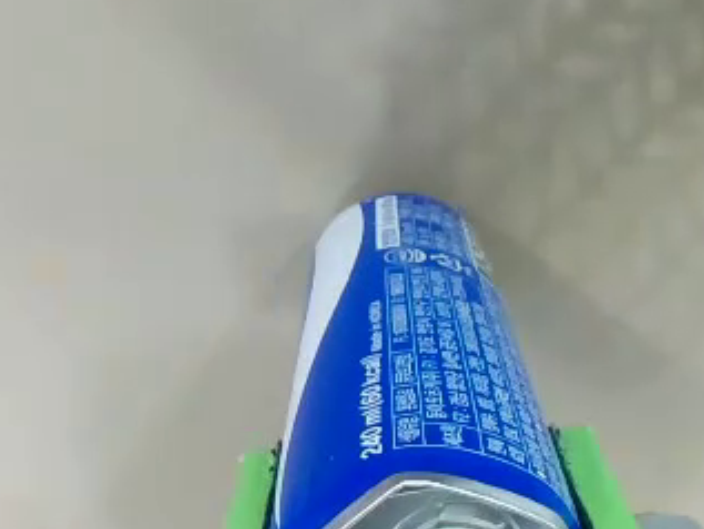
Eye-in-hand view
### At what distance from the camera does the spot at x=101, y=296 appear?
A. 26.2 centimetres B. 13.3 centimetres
A. 26.2 centimetres

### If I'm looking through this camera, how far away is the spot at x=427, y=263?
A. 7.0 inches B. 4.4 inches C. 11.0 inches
A. 7.0 inches

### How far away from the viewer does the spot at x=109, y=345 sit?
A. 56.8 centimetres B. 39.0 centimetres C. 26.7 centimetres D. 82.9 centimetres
C. 26.7 centimetres

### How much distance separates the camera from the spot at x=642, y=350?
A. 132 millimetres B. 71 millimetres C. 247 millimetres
C. 247 millimetres

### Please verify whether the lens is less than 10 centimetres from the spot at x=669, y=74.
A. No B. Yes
A. No

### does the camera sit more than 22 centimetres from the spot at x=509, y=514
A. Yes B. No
B. No

